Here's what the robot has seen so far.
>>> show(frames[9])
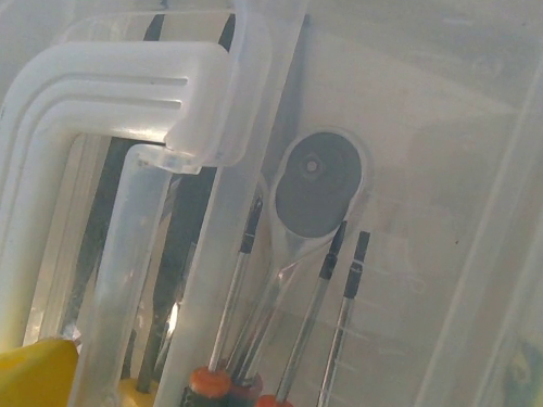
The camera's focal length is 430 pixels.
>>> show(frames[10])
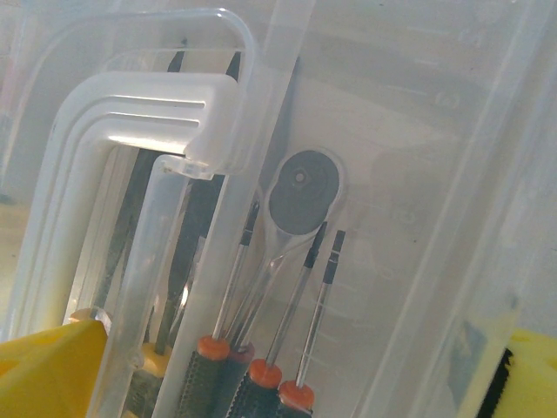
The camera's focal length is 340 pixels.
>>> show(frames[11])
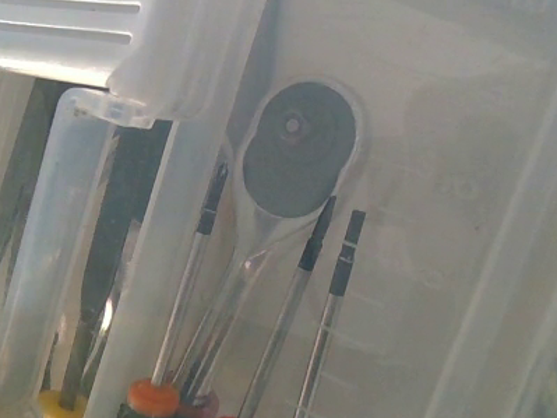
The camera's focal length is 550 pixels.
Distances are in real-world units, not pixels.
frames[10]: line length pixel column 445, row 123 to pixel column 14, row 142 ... 0.323 m
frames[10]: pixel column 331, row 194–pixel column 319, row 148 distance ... 0.026 m
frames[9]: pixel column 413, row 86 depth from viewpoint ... 0.173 m
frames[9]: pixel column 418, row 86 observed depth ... 0.172 m
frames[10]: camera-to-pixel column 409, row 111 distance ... 0.170 m
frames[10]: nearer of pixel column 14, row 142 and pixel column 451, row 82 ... pixel column 451, row 82
